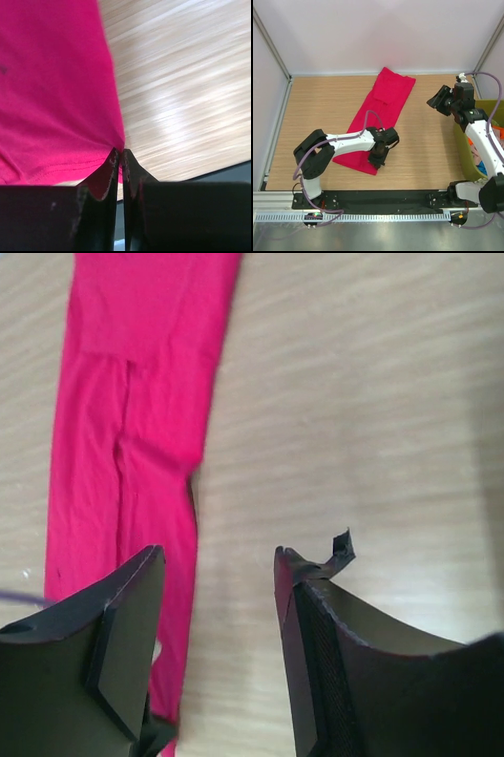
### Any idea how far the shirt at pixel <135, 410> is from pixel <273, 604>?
23.9 cm

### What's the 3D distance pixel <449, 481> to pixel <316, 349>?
14.9 cm

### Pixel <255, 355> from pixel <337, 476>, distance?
13.3 cm

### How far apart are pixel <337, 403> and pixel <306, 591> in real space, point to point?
26.5 cm

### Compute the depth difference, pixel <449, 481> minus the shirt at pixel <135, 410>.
-11.7 cm

